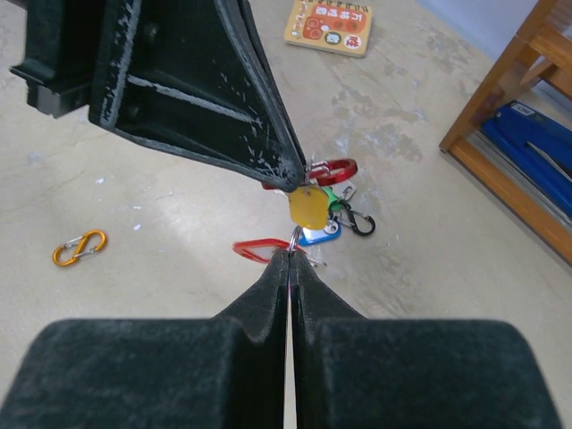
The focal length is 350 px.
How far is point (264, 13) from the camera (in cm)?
47.3
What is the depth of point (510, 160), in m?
0.382
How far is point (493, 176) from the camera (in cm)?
35.3
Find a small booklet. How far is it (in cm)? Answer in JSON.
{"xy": [331, 21], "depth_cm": 45.5}
